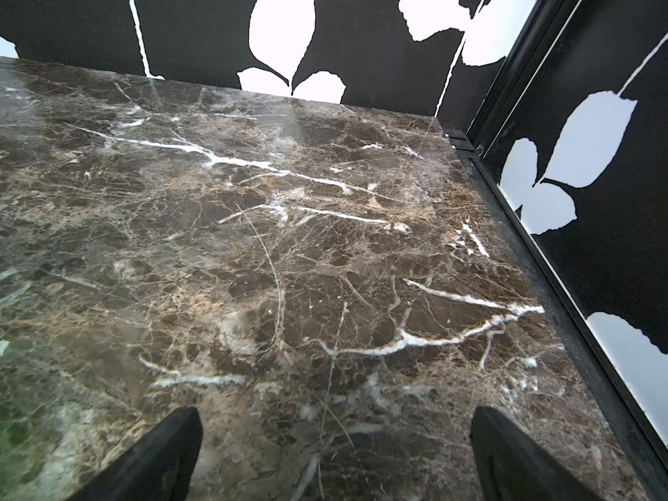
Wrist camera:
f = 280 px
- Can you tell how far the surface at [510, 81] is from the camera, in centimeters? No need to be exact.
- 39cm, roughly.
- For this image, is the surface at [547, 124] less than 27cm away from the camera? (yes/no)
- No.
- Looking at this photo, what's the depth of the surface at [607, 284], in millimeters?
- It's roughly 271mm from the lens.
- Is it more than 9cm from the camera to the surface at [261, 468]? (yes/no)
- Yes.
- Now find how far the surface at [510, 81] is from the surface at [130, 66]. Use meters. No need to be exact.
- It comes to 0.49m.
